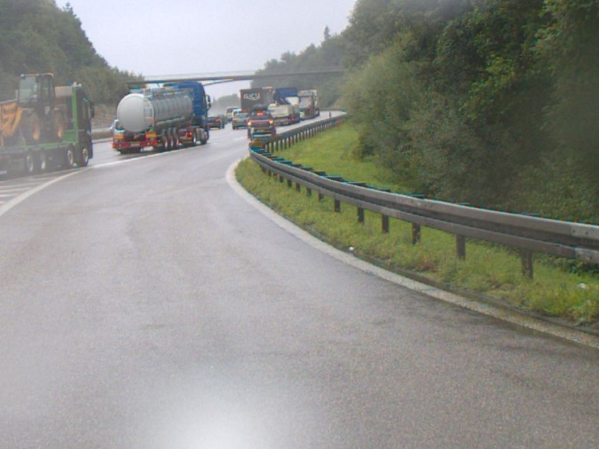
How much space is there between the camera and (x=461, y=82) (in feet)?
108

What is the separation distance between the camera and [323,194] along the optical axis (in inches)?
997

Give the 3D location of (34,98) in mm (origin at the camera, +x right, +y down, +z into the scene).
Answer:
(-9904, -4465, 46531)

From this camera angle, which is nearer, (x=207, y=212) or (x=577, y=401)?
(x=577, y=401)

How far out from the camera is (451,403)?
7459mm

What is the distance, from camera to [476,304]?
11664mm

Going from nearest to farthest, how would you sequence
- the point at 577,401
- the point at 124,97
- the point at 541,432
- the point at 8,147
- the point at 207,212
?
1. the point at 541,432
2. the point at 577,401
3. the point at 207,212
4. the point at 8,147
5. the point at 124,97

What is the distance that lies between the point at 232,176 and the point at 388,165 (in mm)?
5485

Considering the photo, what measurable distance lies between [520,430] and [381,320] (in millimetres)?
4062

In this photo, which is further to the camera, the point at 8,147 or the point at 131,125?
the point at 131,125

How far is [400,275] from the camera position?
13870 mm

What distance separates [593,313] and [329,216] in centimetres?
1052

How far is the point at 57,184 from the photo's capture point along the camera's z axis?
35.7 m

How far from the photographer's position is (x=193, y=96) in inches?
2948

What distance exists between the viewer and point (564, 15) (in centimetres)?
1536

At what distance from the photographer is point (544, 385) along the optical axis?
7.91 meters

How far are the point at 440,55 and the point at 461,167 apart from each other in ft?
12.5

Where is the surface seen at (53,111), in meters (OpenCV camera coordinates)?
(-9.41, -4.14, 47.93)

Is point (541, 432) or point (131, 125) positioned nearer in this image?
point (541, 432)

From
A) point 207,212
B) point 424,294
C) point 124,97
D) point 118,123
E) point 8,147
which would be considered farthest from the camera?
point 118,123

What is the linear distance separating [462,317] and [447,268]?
279 centimetres

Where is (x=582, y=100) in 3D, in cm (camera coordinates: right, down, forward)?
(328, -139, 1503)

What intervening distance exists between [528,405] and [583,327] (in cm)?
299
